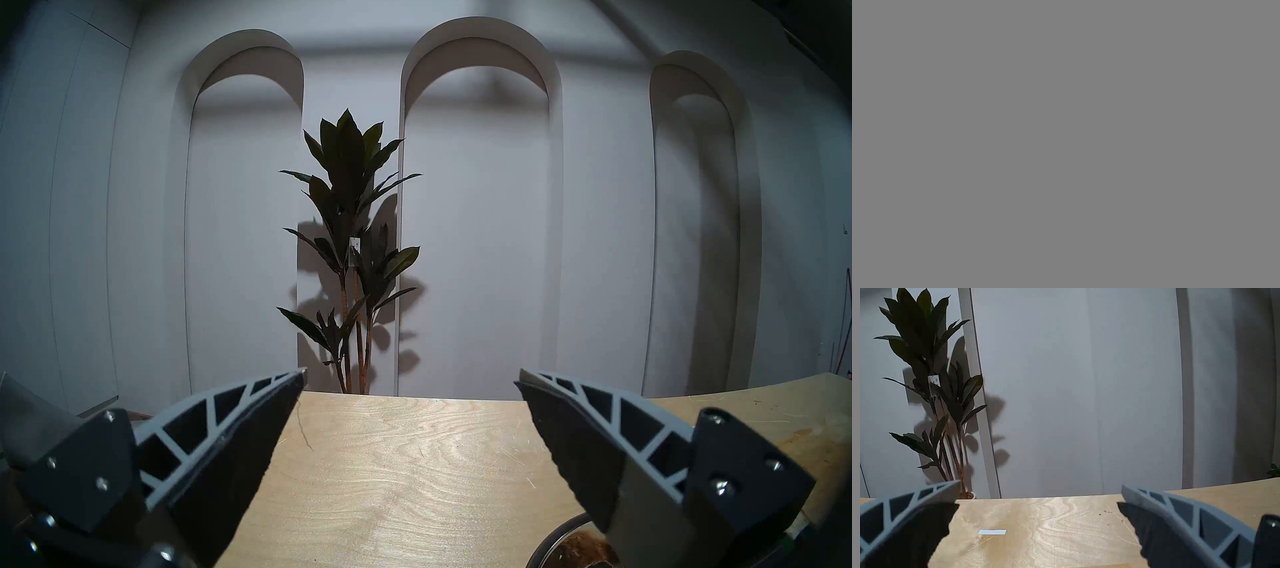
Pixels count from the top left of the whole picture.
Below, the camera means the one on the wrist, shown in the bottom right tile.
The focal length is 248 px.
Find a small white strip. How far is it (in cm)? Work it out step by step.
Pixel: (992, 532)
Opposite edges: (978, 531), (1006, 531)
Apparent size = 1006 - 978 = 28 px
Actual size: about 4.4 cm
Depth = focal length * actual size / apparent size = 248 * 4.4 / 28 = 39.0 cm
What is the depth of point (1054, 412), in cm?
174.4
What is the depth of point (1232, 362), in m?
1.513
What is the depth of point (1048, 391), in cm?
172.3
